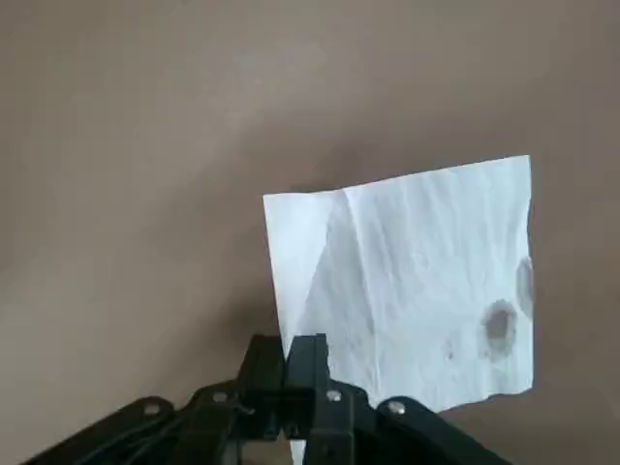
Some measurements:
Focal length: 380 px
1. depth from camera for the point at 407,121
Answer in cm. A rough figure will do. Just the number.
18
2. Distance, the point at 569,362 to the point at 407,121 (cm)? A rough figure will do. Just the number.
16
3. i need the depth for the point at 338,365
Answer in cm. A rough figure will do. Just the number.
19
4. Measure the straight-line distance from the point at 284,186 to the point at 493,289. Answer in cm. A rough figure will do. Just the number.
12
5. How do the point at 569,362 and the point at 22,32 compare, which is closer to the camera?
point at 22,32
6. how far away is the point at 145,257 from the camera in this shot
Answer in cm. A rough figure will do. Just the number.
19
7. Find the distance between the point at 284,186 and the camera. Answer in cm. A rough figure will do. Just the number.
18
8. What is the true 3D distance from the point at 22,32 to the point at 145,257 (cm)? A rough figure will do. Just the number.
11
